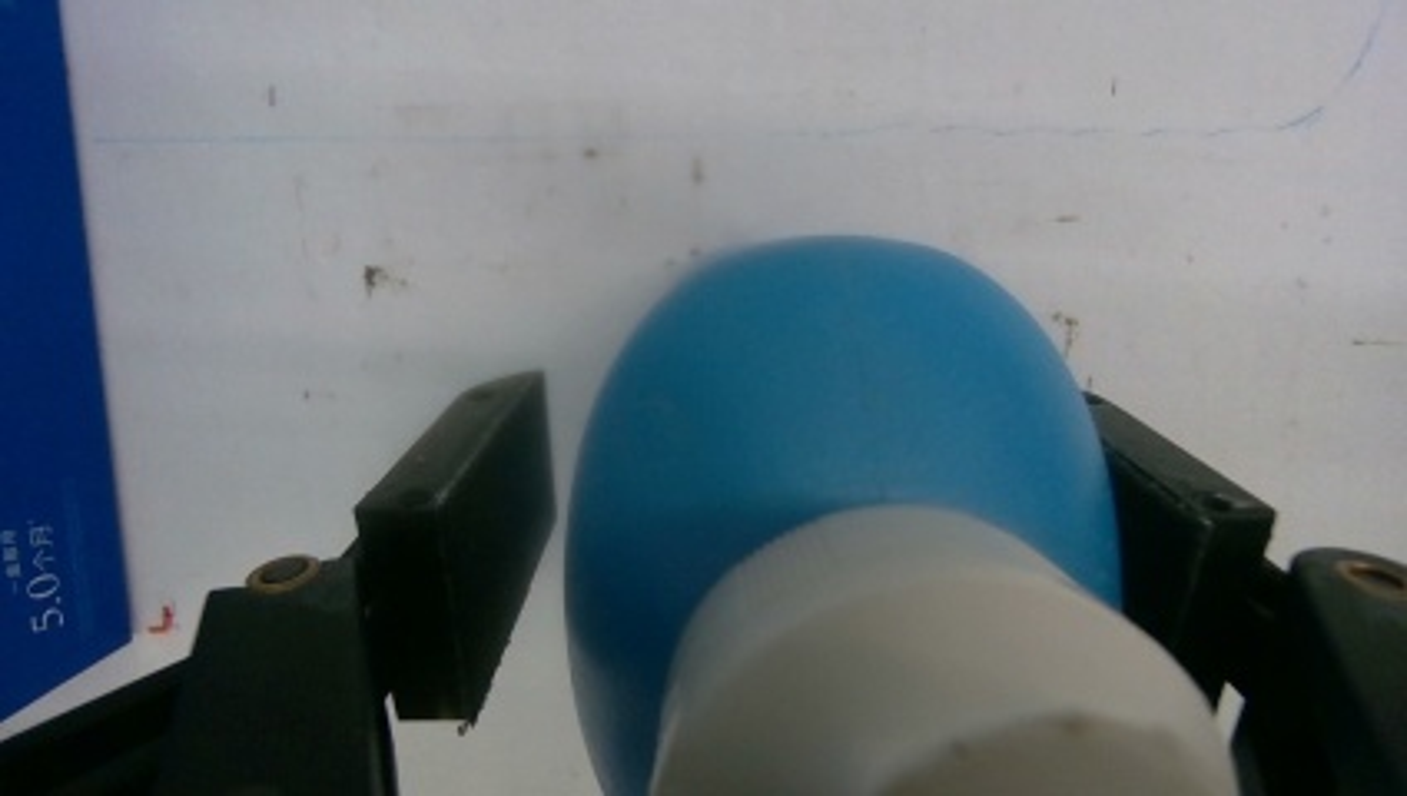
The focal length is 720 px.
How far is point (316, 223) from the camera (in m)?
0.214
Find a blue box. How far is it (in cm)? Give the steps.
Pixel: (64, 618)
Edges: (66, 91), (66, 678)
Apparent span = 678 − 91 = 587 px
True span ≈ 17.0 cm
Depth = focal length × true span ÷ apparent span = 720 × 17.0 ÷ 587 = 20.9 cm
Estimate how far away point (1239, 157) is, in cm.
21.3
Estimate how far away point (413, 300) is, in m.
0.218
